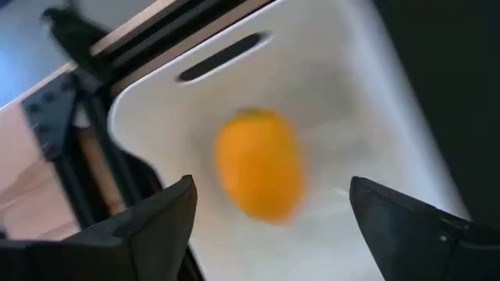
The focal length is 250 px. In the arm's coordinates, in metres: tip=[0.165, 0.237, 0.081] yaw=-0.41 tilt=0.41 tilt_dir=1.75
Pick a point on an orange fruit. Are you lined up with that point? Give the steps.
Orange fruit: pixel (259, 165)
Spot straight below the gripper: (288, 171)
Error right in the image ≈ -0.018 m
Error up in the image ≈ 0.004 m
Image right, in the arm's axes = (cos(yaw), sin(yaw)) = (cos(-0.41), sin(-0.41)) = (0.917, -0.399)
Image up, in the arm's axes = (-sin(yaw), cos(yaw)) = (0.399, 0.917)
Move = error right * image right + error up * image up = -0.018 * (0.917, -0.399) + 0.004 * (0.399, 0.917) = (-0.015, 0.011) m
New position = tip + move = (0.165, 0.237) + (-0.015, 0.011) = (0.150, 0.248) m
Length of the move = sqrt((-0.015)^2 + 0.011^2) = 0.019 m
Lined up (within 0.02 m)? 0.019 < 0.02, so yes
